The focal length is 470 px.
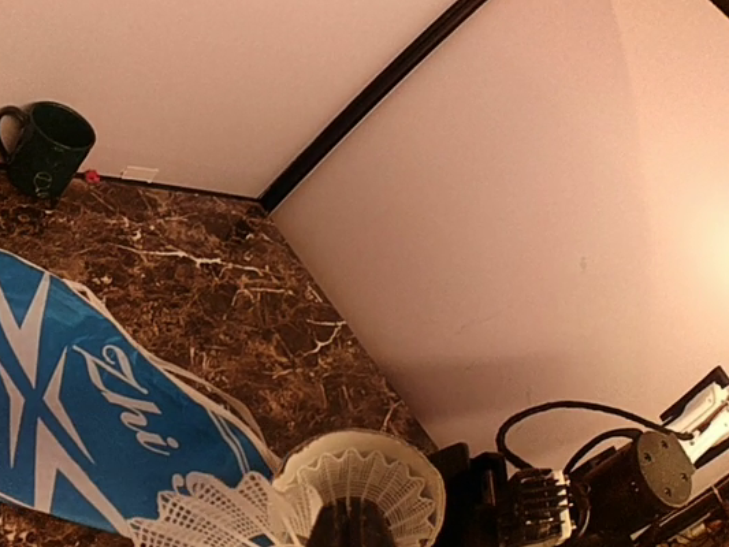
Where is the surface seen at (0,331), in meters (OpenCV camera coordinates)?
(-0.301, 0.049, 0.306)

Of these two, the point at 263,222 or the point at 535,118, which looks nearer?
the point at 535,118

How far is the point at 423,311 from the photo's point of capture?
0.88 metres

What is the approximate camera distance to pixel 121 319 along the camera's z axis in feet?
1.47

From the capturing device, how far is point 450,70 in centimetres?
83.8

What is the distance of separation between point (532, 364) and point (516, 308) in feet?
0.35

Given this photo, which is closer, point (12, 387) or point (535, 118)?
point (12, 387)

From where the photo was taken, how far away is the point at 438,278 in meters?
0.86

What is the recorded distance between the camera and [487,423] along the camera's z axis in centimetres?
82.9

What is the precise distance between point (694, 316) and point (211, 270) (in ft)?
2.60

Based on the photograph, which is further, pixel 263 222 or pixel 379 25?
pixel 263 222

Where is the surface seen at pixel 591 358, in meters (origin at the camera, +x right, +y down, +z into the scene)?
(0.399, 0.149, 0.752)

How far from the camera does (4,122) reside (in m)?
0.41

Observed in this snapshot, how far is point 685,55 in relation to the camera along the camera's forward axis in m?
0.65

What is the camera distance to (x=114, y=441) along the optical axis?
33.3cm

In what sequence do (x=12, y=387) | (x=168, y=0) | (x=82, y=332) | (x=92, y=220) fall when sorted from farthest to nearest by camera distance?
(x=92, y=220) → (x=168, y=0) → (x=82, y=332) → (x=12, y=387)

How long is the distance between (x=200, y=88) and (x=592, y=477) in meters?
0.65

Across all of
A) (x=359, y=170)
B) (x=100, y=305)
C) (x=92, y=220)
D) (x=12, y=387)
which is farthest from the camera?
(x=359, y=170)

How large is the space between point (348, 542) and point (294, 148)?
894 millimetres

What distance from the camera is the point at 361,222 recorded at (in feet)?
3.04

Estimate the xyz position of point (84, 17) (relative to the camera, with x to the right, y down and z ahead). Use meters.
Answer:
(-0.299, -0.279, 0.391)

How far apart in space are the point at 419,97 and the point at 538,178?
0.28 m

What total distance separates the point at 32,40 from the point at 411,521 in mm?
539
